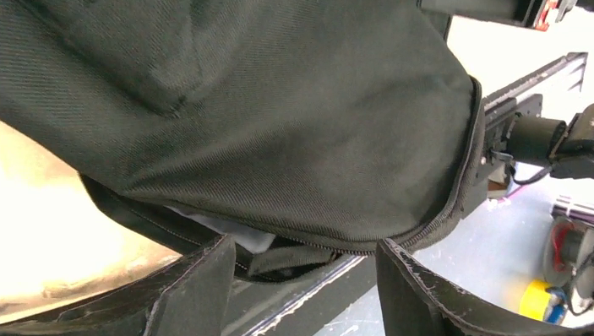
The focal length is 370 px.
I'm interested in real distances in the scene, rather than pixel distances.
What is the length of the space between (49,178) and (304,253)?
6.09 inches

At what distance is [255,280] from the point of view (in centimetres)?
24.7

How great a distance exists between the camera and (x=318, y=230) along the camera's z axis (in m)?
0.24

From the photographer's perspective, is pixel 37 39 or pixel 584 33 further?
pixel 584 33

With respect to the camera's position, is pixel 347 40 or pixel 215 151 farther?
pixel 347 40

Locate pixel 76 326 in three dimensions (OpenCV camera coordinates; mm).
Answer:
(-35, 25, 59)

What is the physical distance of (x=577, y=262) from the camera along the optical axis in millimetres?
694

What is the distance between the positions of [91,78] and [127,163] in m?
0.04

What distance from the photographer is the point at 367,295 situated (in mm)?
370

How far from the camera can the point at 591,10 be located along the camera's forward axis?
0.27 metres

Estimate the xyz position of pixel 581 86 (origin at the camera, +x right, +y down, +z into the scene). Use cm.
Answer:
(52.8, -15.2, 63.9)

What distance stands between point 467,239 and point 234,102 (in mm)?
417

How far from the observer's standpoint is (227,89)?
0.663ft

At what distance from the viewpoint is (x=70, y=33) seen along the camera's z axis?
0.15m

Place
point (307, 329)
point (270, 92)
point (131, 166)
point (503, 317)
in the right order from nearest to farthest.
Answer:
1. point (503, 317)
2. point (131, 166)
3. point (270, 92)
4. point (307, 329)

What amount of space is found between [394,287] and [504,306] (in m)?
0.72

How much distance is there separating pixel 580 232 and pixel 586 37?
38.4 centimetres

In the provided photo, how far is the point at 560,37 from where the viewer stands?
0.54 m

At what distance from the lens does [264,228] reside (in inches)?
8.80

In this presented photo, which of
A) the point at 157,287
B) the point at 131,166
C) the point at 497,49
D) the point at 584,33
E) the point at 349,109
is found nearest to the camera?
the point at 157,287

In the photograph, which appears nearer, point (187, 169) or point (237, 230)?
point (187, 169)

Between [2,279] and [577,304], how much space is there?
3.072ft

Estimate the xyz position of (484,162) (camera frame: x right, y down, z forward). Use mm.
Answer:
(239, -7, 447)
